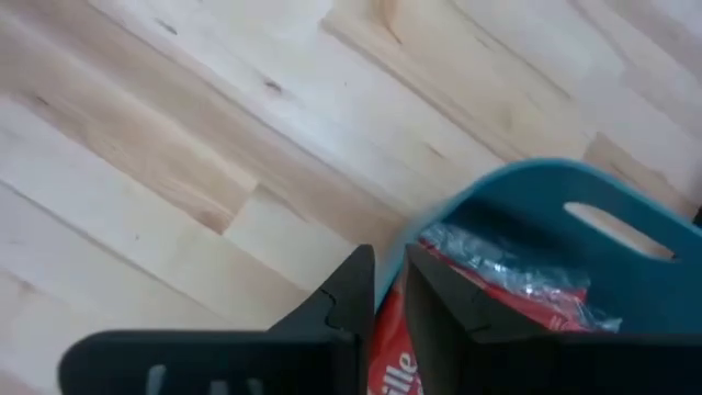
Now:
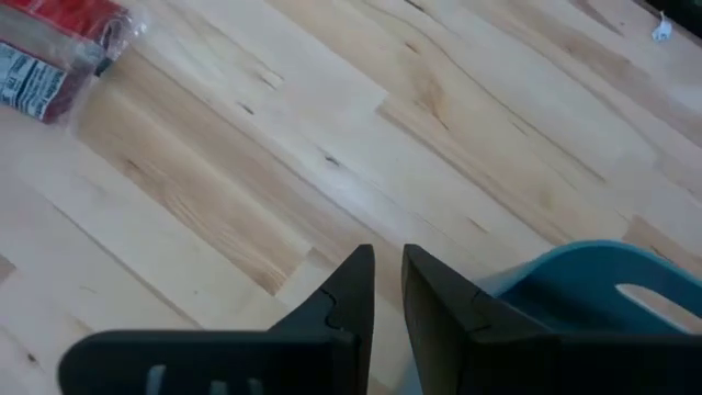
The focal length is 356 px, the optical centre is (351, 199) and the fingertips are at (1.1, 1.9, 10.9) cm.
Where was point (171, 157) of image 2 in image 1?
[87, 90]
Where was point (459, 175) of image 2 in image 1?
[414, 96]
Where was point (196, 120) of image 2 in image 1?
[110, 44]
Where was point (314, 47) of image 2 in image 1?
out of view
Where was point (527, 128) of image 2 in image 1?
[490, 42]
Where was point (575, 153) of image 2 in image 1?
[540, 67]
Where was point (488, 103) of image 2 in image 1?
[447, 13]
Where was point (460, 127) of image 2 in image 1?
[415, 43]
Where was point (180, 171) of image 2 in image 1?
[100, 107]
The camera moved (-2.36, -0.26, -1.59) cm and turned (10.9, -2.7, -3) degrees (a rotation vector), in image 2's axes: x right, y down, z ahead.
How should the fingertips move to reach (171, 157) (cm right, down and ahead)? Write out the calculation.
Match in image 1: (87, 90)
Lens distortion: small
Corrected for the turn = (87, 90) rotated by (-10.9, 2.7, 3) degrees = (126, 151)
Disparity in x = 126 - 171 = -45 px
Pixels from centre = 126 - 351 = -225 px
Depth = (focal length × move right - pixels from centre × move ahead) / disparity = (356 × (-2.36) - (-225) × (-1.59)) / (-45) = (-840.16 - 357.75) / (-45) = -1197.91 / (-45) = 26.6 cm
Right of the camera = (x - centre x) × depth / focal length = (171 - 351) × 26.6 / 356 = -13.4 cm
Down from the camera = (y - centre y) × depth / focal length = (157 - 199) × 26.6 / 356 = -3.1 cm
Offset = (right, down, depth) - fingertips = (-13.4, -3.1, 26.6) - (1.1, 1.9, 10.9) = (-14.5, -5.0, 15.7) cm
Between the fingers? no
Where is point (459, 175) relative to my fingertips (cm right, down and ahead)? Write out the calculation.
Match in image 1: (414, 96)
Lens distortion: small
Corrected for the turn = (414, 96) rotated by (-10.9, 2.7, 3) degrees = (432, 169)
Disparity in x = 432 - 459 = -27 px
Pixels from centre = 432 - 351 = 81 px
Depth = (focal length × move right - pixels from centre × move ahead) / disparity = (356 × (-2.36) - 81 × (-1.59)) / (-27) = (-840.16 - (-128.79)) / (-27) = -711.37 / (-27) = 26.3 cm
Right of the camera = (x - centre x) × depth / focal length = (459 - 351) × 26.3 / 356 = 8.0 cm
Down from the camera = (y - centre y) × depth / focal length = (175 - 199) × 26.3 / 356 = -1.8 cm
Offset = (right, down, depth) - fingertips = (8.0, -1.8, 26.3) - (1.1, 1.9, 10.9) = (6.9, -3.7, 15.4) cm
Between the fingers? no
